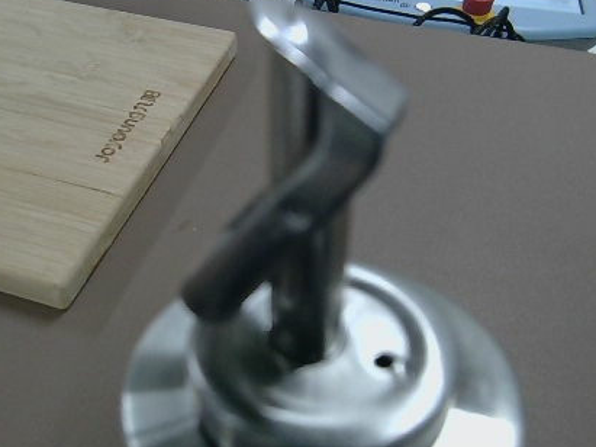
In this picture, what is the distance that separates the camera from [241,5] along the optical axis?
508 mm

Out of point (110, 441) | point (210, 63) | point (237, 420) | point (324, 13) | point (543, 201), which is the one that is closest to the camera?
point (237, 420)

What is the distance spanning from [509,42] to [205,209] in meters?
0.28

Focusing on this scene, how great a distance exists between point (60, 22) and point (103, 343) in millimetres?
260

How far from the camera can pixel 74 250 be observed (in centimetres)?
30.1

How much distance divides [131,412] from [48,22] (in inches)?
14.87

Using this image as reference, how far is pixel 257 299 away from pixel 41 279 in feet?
0.58

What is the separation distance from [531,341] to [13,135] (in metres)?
0.28

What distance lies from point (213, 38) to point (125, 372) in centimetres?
25.0

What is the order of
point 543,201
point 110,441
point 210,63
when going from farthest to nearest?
point 210,63 → point 543,201 → point 110,441

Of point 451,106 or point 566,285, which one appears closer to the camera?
point 566,285

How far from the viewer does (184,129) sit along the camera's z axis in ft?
1.29

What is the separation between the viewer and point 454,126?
1.376 feet

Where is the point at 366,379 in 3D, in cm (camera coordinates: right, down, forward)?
(1.3, 3.1, 13.3)

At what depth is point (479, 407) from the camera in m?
0.14

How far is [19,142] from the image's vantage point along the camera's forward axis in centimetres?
35.4

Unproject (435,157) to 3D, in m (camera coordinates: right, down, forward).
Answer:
(0.079, -0.038, 0.397)

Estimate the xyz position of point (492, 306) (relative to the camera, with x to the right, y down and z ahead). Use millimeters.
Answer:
(90, 39, 319)

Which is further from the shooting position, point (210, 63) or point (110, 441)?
point (210, 63)

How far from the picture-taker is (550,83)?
1.516ft

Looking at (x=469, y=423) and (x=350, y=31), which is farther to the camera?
(x=350, y=31)

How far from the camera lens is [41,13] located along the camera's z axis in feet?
1.49

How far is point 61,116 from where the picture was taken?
37.2cm
